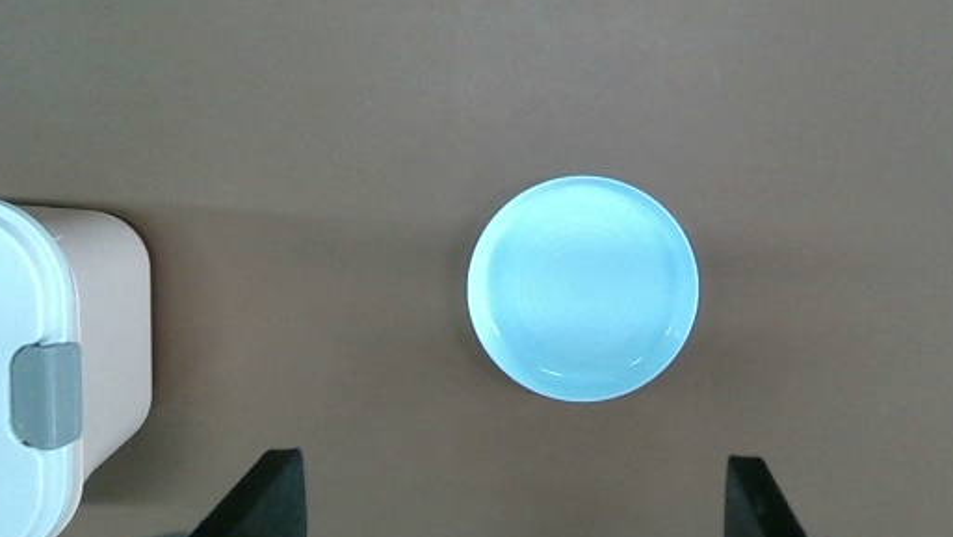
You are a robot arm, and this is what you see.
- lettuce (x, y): not found
- box (x, y): (45,378)
